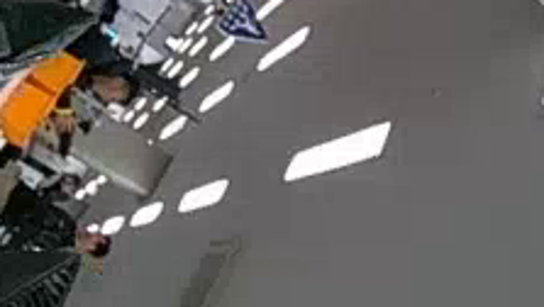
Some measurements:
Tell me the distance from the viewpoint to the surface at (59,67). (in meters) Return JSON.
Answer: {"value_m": 2.285}
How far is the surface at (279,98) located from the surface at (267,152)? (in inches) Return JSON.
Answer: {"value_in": 34.2}
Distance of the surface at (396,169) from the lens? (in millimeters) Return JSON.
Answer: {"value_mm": 3140}
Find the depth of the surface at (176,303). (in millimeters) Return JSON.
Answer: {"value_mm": 4672}
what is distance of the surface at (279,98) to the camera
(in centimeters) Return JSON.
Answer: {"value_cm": 566.1}
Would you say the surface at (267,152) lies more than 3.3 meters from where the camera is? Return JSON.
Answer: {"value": true}
